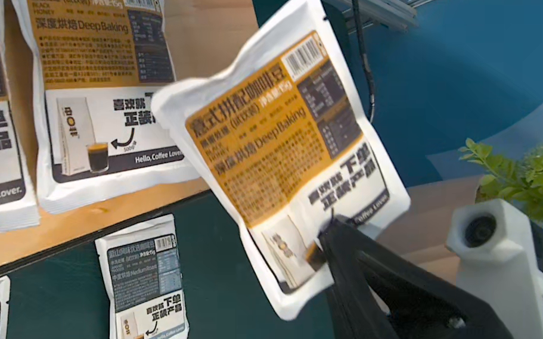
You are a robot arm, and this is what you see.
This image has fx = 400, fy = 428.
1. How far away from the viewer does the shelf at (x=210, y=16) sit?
Approximately 25.8 cm.
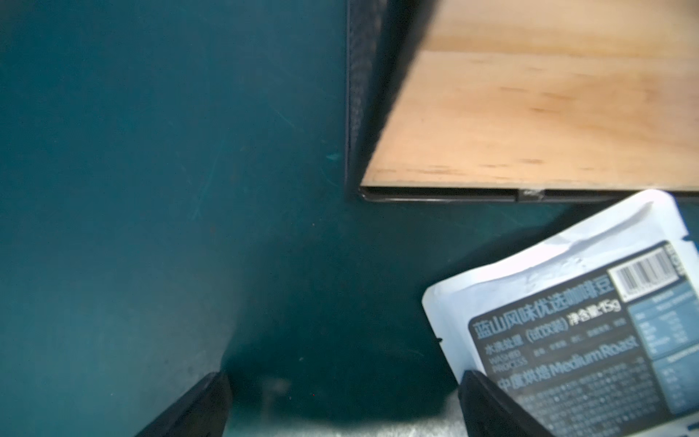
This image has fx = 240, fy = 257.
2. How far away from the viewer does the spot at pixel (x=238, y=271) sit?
Approximately 9.4 cm.
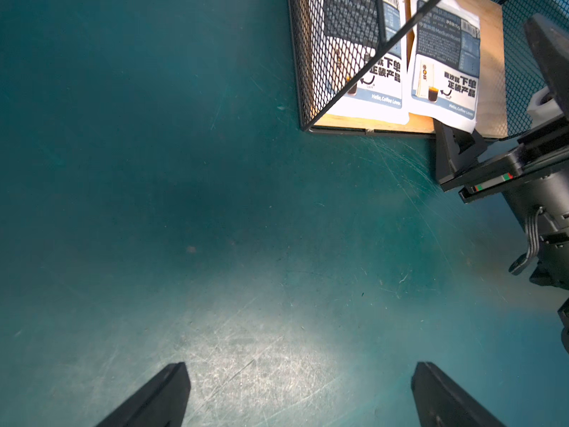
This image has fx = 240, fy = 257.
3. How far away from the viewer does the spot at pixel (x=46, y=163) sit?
Approximately 14.5 cm.
